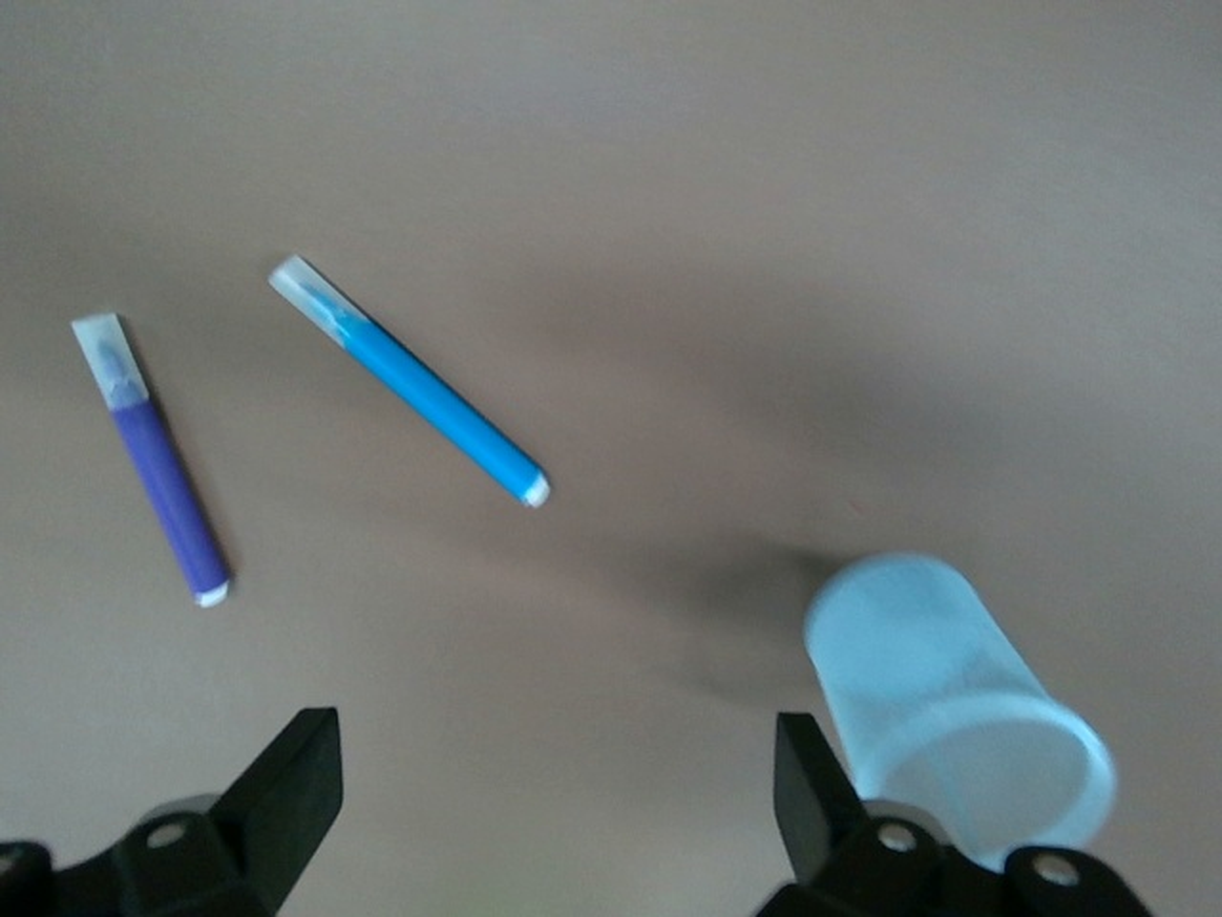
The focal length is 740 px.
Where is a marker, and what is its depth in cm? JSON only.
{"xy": [294, 277], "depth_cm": 27.9}
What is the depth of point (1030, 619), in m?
0.347
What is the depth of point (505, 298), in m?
0.286
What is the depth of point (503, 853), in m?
0.417
